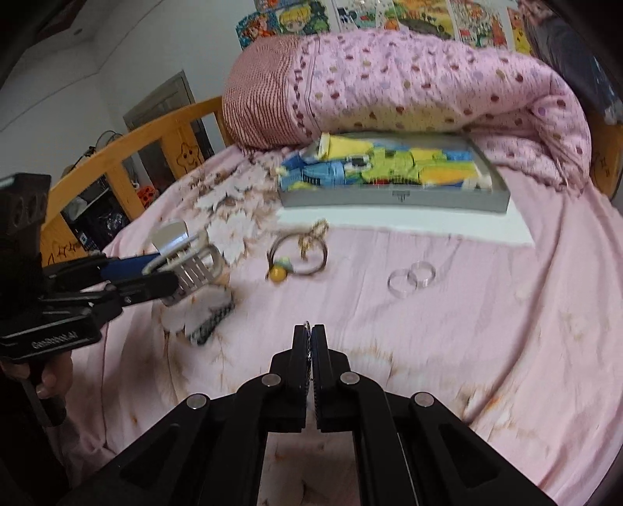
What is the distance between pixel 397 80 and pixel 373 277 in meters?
0.392

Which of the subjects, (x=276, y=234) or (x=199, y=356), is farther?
(x=276, y=234)

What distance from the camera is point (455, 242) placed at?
23.7cm

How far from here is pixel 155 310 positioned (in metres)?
0.253

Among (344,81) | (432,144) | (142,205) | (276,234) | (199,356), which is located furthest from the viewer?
(142,205)

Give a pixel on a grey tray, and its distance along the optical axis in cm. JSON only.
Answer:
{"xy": [393, 199], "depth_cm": 29.8}

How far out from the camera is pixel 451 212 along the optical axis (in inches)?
10.81

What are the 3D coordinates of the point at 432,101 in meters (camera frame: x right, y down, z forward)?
(0.226, -0.308, 0.307)

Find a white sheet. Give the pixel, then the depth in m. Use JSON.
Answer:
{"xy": [467, 230], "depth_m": 0.245}

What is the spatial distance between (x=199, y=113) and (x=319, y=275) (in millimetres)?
676

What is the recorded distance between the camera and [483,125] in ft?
1.090

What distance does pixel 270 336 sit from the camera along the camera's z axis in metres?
0.209

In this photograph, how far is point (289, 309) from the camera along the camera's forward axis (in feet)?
0.744

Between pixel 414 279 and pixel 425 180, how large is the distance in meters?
0.218

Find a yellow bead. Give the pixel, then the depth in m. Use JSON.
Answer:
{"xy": [278, 274], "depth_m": 0.249}

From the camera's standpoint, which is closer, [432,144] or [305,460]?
[305,460]

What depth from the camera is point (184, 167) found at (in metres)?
0.574

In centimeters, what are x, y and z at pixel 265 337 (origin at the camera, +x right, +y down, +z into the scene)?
(-3.8, 6.0, 20.9)

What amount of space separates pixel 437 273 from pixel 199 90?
166.3cm

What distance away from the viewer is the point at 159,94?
113.8 centimetres
